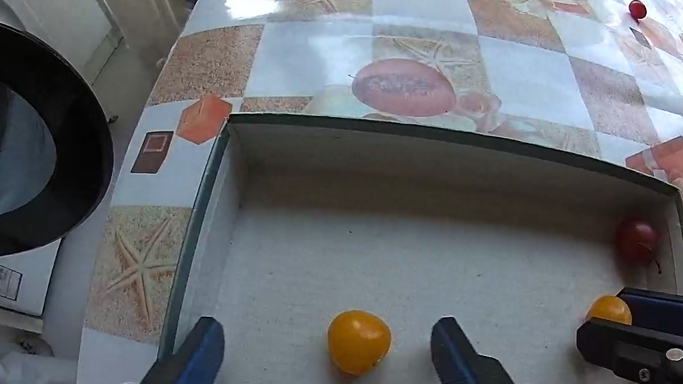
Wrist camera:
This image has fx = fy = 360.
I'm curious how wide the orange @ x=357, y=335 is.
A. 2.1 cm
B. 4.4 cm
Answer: A
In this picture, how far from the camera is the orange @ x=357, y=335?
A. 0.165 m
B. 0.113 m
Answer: B
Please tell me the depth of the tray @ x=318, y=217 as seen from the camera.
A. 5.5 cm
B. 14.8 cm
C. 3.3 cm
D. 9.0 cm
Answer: B
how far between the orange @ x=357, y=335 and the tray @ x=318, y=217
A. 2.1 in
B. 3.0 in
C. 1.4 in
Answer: A
